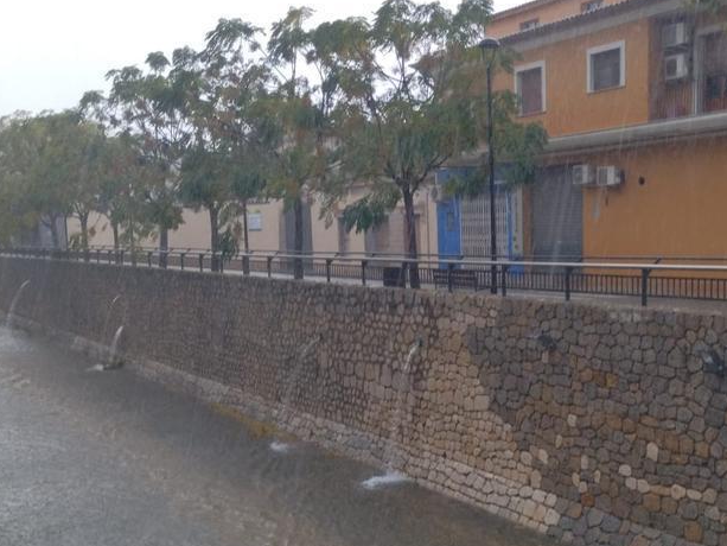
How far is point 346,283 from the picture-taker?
65.5 ft

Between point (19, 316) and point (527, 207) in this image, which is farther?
point (19, 316)

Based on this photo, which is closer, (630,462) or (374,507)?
(630,462)

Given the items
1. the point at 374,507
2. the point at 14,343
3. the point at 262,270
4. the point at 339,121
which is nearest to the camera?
the point at 374,507

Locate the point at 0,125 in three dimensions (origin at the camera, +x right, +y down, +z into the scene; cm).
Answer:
(-1532, -617, 4894)

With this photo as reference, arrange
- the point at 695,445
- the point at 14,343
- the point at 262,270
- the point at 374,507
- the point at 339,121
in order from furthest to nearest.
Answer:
the point at 14,343
the point at 262,270
the point at 339,121
the point at 374,507
the point at 695,445

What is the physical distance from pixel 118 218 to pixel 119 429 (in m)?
13.7

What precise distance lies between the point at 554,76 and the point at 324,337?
7.32 metres

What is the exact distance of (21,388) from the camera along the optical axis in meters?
27.1

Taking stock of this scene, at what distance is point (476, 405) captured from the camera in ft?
49.7

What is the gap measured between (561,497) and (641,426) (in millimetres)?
1686

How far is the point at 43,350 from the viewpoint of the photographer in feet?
113

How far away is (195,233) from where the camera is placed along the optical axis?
44924 mm

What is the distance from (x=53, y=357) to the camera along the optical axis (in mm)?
32587

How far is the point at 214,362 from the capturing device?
24518 millimetres

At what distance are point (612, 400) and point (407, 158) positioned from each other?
806 cm

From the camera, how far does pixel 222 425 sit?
21.8 m

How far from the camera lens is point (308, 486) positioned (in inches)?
655

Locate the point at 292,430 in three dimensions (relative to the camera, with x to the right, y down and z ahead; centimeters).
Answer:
(-132, 294, 2035)

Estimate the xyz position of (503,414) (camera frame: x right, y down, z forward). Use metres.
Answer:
(1.88, 1.91, 14.48)

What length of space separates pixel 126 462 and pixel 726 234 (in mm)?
10746

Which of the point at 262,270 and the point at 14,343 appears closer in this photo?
the point at 262,270

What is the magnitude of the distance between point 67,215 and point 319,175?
22295 millimetres
